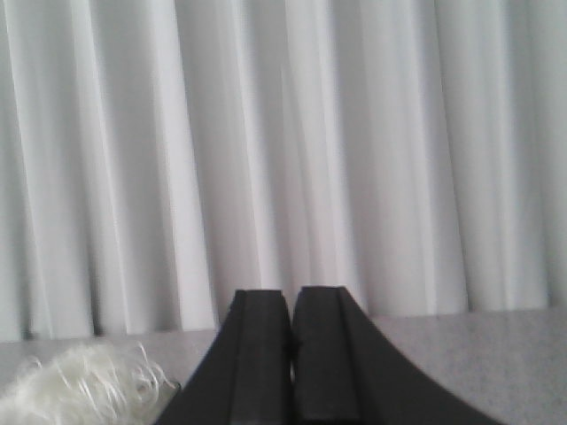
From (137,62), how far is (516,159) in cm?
64.9

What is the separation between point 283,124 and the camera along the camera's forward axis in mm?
756

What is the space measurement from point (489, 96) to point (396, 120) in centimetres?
14.7

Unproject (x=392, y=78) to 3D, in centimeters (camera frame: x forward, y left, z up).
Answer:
(72.1, -18.3, 20.4)

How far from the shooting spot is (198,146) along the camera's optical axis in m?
0.764

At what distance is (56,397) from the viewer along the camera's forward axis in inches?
14.51

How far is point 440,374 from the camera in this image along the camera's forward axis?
53.0 cm

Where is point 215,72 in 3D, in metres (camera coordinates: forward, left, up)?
(0.758, 0.113, 0.225)

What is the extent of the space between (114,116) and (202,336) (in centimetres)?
40.5

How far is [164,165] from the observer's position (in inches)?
31.07

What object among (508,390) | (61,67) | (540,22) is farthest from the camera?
(61,67)

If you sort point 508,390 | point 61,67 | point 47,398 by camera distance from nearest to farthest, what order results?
point 47,398 < point 508,390 < point 61,67

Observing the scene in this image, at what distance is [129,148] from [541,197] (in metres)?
0.696

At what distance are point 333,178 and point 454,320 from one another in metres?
0.297

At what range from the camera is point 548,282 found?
0.720 meters

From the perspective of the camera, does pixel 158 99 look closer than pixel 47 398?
No

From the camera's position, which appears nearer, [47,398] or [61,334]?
[47,398]

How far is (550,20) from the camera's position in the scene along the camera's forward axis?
2.246 ft

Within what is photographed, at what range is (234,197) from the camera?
77.6cm

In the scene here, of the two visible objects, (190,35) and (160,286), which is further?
(160,286)

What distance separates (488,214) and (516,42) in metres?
0.274

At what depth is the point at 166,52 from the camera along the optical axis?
0.740m

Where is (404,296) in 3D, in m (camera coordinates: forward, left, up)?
(0.749, -0.211, -0.161)
